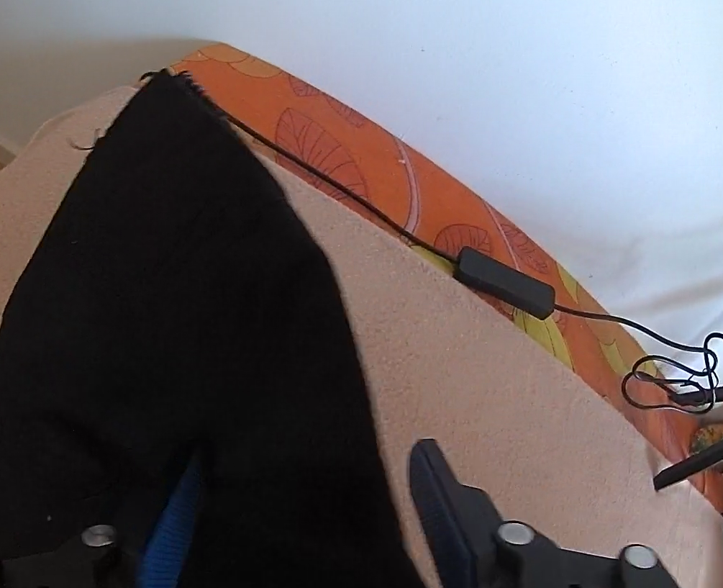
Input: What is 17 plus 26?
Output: 43
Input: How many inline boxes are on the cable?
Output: Just one
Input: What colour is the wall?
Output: The wall is white.
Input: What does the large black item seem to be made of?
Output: It seems to be made of fabric.
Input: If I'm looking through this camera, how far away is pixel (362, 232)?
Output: 9.2 in
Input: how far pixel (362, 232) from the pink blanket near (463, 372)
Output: 3.5 in
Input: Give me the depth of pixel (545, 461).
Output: 8.6 in
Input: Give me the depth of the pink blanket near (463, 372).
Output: 8.6 in
